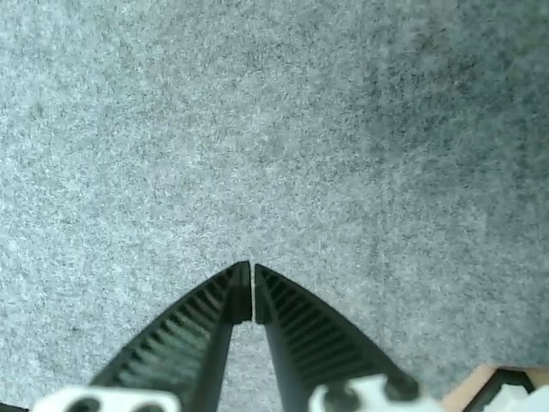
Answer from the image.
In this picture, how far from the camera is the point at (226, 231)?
approx. 9.5 inches

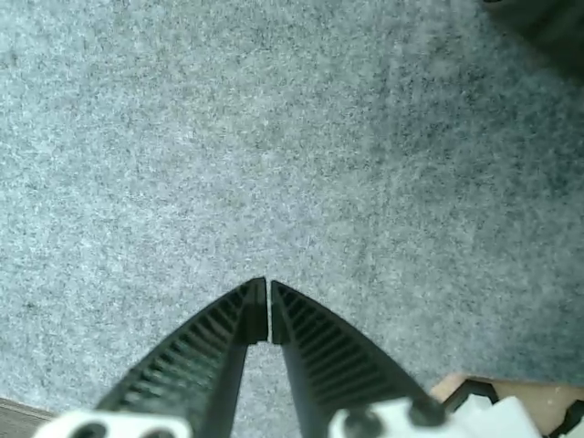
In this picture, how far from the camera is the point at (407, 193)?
approx. 8.5 inches

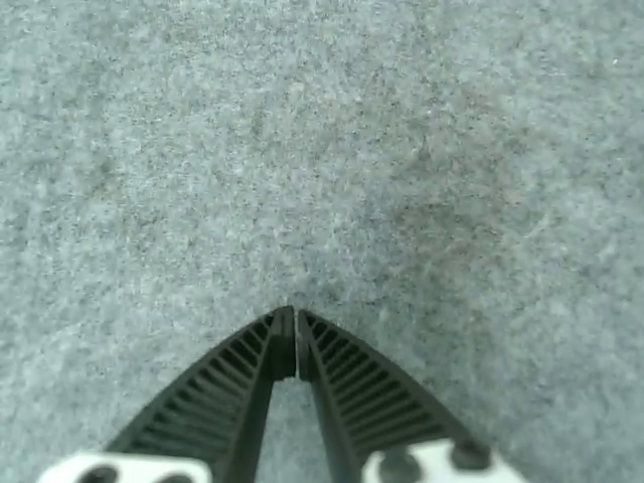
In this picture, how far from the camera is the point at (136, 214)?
approx. 6.4 inches

